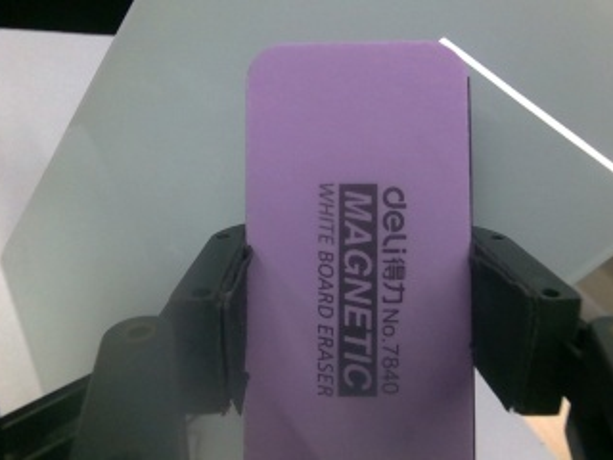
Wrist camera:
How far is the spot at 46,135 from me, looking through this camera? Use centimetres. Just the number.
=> 36.6
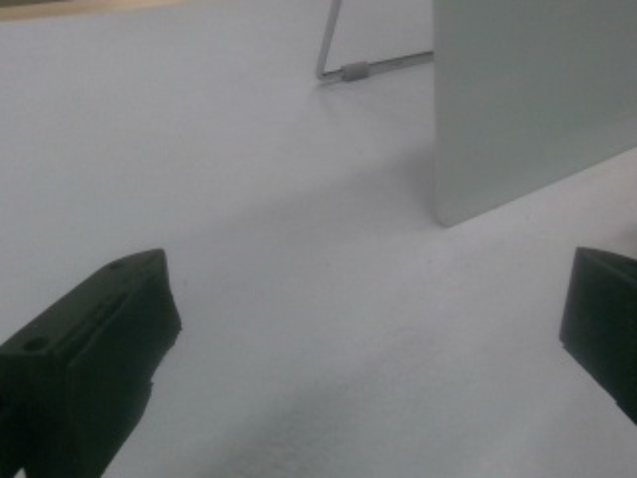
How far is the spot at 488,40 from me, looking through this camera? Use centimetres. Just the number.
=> 17.3
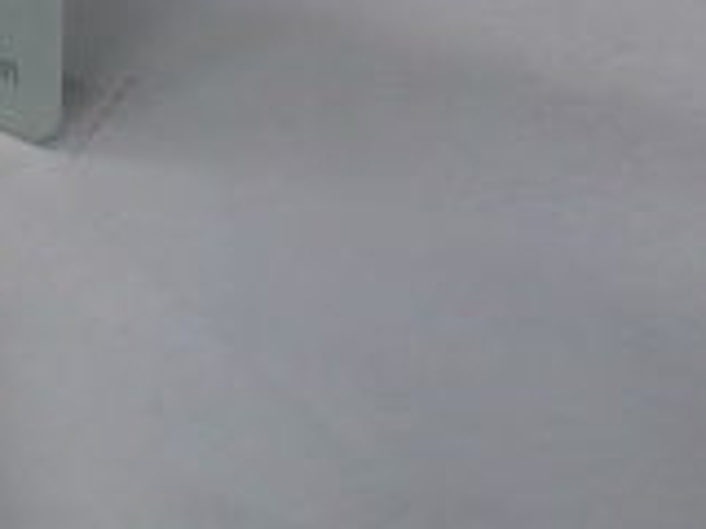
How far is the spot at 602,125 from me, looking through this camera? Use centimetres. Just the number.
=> 19.6
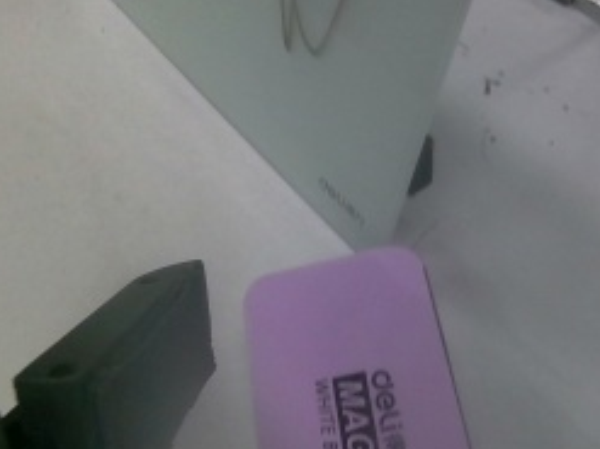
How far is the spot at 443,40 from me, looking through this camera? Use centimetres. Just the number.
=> 11.0
